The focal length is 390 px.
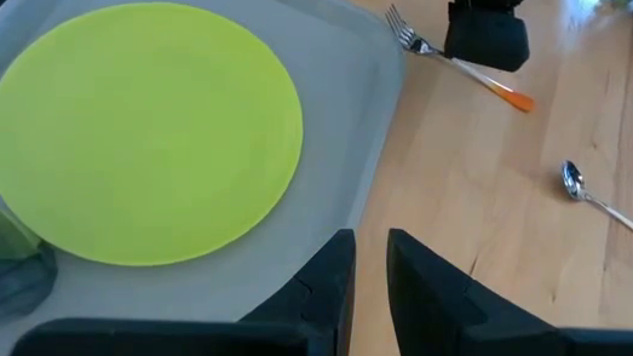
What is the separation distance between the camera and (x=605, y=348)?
34 millimetres

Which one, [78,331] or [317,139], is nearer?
[78,331]

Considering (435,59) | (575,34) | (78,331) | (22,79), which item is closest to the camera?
(78,331)

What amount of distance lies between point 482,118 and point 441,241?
0.16 metres

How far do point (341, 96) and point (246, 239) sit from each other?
0.18 metres

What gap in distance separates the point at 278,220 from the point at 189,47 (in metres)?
0.19

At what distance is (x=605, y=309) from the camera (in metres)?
0.38

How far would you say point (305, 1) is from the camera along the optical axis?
439 mm

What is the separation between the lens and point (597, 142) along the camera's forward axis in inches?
18.14

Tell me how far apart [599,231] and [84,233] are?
0.50 metres

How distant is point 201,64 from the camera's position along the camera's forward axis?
0.38 metres

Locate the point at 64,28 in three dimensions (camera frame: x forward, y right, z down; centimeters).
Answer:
(36.4, -23.1, -13.7)

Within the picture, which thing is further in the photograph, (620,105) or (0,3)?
(620,105)

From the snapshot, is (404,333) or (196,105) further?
(196,105)

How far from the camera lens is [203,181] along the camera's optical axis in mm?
346

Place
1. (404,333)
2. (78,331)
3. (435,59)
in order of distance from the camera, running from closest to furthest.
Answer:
(78,331) < (404,333) < (435,59)

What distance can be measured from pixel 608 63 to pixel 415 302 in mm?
605

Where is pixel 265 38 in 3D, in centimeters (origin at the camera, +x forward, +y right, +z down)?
(42.1, -5.4, -15.0)

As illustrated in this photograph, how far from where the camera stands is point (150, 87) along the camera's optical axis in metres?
0.37

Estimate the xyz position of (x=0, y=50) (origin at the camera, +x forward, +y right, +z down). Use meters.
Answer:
(0.348, -0.275, -0.111)

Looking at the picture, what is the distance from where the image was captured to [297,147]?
1.204 ft

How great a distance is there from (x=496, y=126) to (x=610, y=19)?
0.985 feet

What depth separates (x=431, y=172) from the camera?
1.317ft
